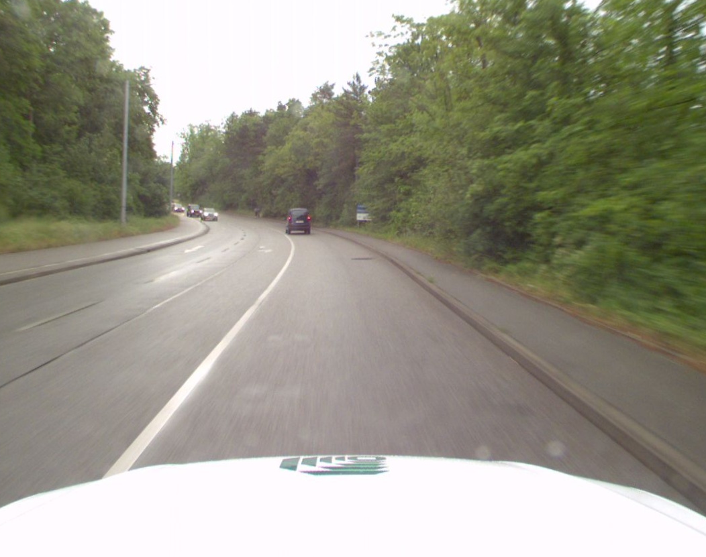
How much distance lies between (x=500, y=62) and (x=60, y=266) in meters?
13.5

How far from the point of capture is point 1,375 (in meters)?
6.13

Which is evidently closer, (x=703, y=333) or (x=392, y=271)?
(x=703, y=333)

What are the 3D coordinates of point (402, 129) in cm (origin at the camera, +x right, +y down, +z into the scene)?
(272, -840, 3634)

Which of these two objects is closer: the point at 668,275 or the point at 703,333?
the point at 703,333

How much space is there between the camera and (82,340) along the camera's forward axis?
7.90 m

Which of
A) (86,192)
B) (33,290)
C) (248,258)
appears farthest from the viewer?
(86,192)

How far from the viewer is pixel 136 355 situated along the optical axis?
713cm

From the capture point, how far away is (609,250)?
29.5ft

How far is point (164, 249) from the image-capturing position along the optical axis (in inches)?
1068

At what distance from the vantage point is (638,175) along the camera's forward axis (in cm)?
1042

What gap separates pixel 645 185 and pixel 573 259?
1.74 m

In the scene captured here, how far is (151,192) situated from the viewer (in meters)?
54.3

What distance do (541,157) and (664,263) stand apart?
6.65 m

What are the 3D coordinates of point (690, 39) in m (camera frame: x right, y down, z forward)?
(6.87, -4.86, 13.22)

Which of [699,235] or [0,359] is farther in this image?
[699,235]

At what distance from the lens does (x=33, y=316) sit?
981 cm

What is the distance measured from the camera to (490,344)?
7539mm

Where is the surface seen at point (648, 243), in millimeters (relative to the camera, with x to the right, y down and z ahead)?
(4067, -511, 9233)

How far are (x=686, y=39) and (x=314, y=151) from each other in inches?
2008

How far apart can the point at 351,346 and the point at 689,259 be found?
3.84 metres

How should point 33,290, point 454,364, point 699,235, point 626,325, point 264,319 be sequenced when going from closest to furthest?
point 454,364
point 699,235
point 626,325
point 264,319
point 33,290

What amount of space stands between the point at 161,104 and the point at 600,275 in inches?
2575
